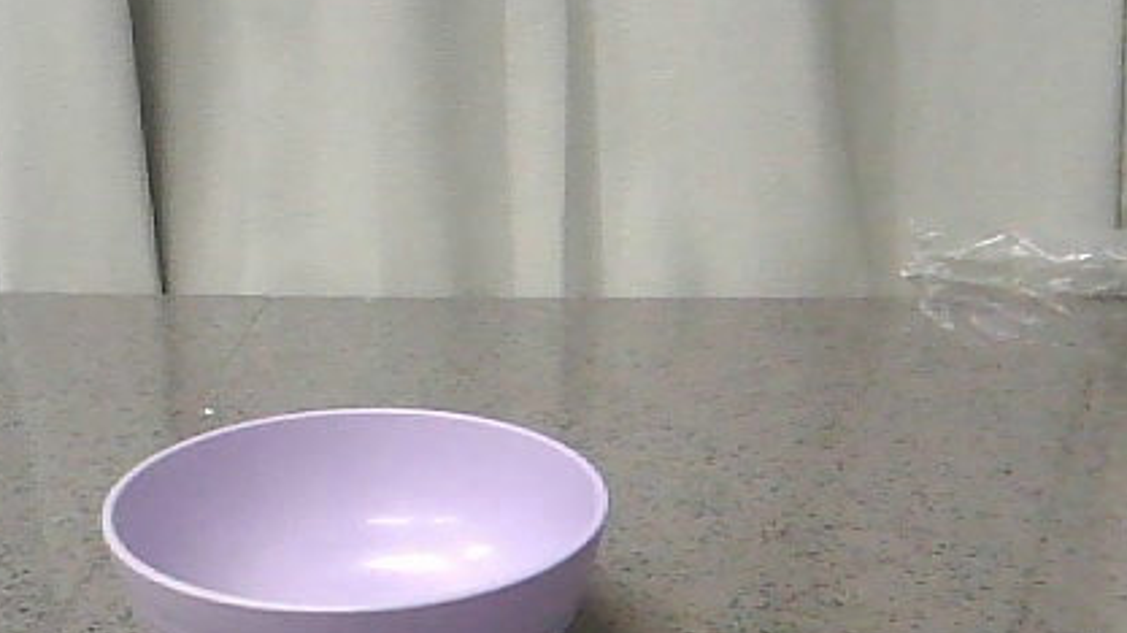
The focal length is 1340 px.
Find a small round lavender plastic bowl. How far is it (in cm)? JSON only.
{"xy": [317, 558], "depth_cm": 40.7}
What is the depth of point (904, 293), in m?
0.786
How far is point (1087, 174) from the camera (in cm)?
77.7
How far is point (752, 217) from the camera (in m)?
0.781
